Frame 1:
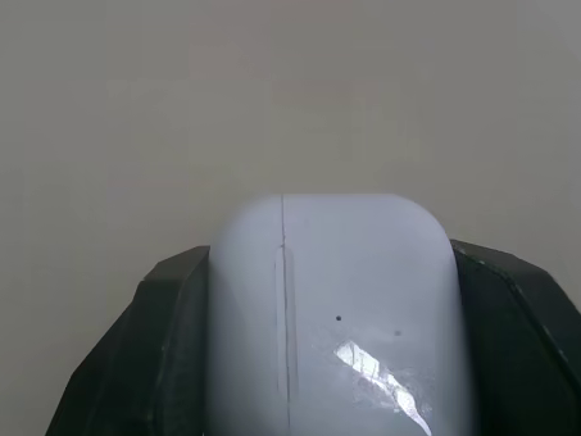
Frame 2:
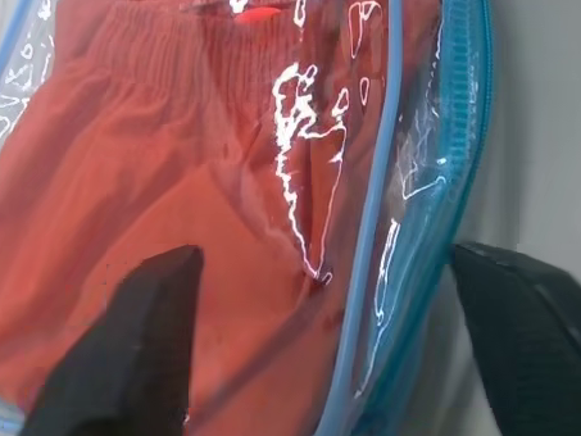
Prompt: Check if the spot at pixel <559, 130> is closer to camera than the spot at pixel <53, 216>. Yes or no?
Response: Yes

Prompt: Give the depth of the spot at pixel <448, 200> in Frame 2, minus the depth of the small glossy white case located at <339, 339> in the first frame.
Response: 30 mm

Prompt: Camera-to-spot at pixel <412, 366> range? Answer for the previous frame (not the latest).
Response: 75 mm

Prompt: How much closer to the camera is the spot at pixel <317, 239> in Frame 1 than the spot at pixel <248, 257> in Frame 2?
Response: 33 mm

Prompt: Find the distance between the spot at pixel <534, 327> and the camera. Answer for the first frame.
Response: 66 mm

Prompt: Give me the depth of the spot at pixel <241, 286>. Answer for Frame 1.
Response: 82 mm

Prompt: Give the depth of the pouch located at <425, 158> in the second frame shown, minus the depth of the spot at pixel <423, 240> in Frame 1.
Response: 23 mm

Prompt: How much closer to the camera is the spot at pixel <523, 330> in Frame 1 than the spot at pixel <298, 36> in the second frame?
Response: 71 mm

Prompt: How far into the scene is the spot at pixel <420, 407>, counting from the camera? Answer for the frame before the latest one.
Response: 73 mm

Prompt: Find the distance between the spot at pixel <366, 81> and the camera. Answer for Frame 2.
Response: 124 mm

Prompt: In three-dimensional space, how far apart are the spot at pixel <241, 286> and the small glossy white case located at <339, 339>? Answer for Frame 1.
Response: 18 mm

